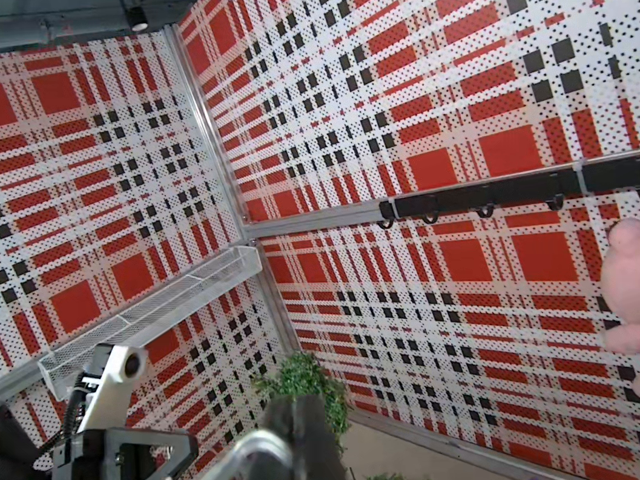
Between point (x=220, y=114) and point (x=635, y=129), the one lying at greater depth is point (x=220, y=114).
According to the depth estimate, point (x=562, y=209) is 54.7 centimeters from the camera.
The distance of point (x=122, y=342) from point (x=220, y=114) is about 50.3 centimeters.
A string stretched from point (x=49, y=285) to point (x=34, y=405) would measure 19.5 centimeters.
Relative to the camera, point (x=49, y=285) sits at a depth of 73.3 centimeters.
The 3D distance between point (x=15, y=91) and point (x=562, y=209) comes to 92.0 centimeters.
